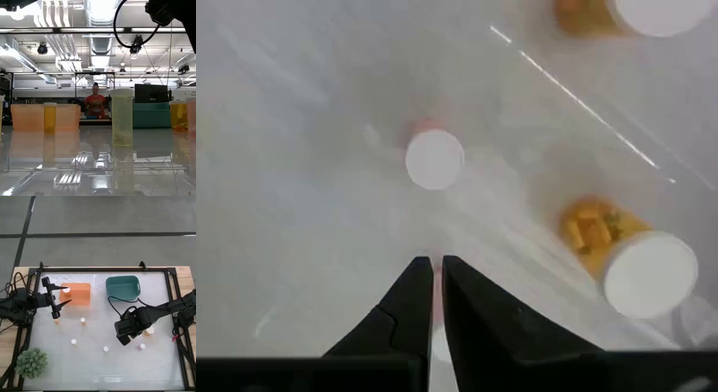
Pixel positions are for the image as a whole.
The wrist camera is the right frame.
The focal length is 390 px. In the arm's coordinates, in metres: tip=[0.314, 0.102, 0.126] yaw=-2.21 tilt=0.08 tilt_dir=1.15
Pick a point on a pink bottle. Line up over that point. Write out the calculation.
Pink bottle: pixel (434, 156)
Where the gripper would land: (438, 165)
Offset right in the picture ≈ -0.002 m
Offset up in the picture ≈ 0.019 m
Picture right, in the arm's axes = (cos(yaw), sin(yaw)) = (cos(-2.21), sin(-2.21)) = (-0.597, -0.803)
Picture up, in the arm's axes = (-sin(yaw), cos(yaw)) = (0.803, -0.597)
Move = offset right · picture right + offset up · picture up = -0.002 · (-0.597, -0.803) + 0.019 · (0.803, -0.597) = (0.016, -0.010) m
New position = tip + move = (0.314, 0.102) + (0.016, -0.010) = (0.330, 0.092) m
Length of the move = √(0.016² + (-0.010)²) = 0.019 m
Lined up before the move (within 0.02 m)? 0.019 < 0.02, so yes
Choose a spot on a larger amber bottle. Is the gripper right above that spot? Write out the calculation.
Larger amber bottle: pixel (627, 257)
Where the gripper would land: (438, 165)
Offset right in the picture ≈ 0.085 m
Offset up in the picture ≈ -0.025 m
Picture right, in the arm's axes = (cos(yaw), sin(yaw)) = (cos(-2.21), sin(-2.21)) = (-0.597, -0.803)
Picture up, in the arm's axes = (-sin(yaw), cos(yaw)) = (0.803, -0.597)
Move = offset right · picture right + offset up · picture up = 0.085 · (-0.597, -0.803) + (-0.025) · (0.803, -0.597) = (-0.071, -0.053) m
New position = tip + move = (0.314, 0.102) + (-0.071, -0.053) = (0.243, 0.049) m
Length of the move = √((-0.071)² + (-0.053)²) = 0.089 m
Lined up (within 0.02 m)? 0.089 ≥ 0.02, so no
